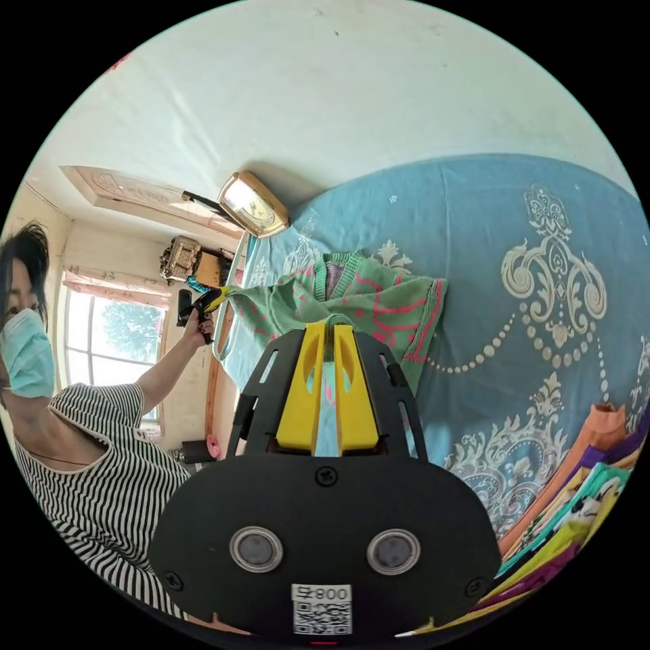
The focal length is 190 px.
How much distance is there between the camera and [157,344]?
2324 mm

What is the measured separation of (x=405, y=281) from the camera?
328mm

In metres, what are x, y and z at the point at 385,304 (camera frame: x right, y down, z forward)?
(0.114, -0.050, 0.362)

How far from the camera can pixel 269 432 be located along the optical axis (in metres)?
0.06

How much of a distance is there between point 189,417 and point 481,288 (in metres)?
4.20

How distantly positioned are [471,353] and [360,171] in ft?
1.93

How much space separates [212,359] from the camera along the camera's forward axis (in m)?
2.97

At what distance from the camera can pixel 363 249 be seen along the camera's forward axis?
0.45m

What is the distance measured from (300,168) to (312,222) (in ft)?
0.68

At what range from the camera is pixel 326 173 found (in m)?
0.52

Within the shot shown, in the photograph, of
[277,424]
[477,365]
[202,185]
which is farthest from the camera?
[202,185]

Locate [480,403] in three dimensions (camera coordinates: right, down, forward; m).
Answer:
(0.241, 0.117, 0.226)

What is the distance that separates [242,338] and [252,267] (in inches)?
15.68

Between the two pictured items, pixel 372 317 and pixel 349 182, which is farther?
pixel 349 182

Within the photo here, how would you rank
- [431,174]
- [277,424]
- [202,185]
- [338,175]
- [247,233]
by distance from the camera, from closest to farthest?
[277,424] < [431,174] < [338,175] < [202,185] < [247,233]

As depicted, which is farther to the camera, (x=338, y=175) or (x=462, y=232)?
(x=338, y=175)

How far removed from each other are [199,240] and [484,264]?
2.44 m

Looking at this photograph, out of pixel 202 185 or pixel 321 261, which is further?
pixel 202 185

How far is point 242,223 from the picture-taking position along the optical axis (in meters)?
0.87

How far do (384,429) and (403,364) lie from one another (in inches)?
10.18

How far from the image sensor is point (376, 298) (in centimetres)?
38.2

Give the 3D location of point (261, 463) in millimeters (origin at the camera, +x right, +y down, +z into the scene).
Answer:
(-20, 40, 46)

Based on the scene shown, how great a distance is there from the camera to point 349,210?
49.7 cm
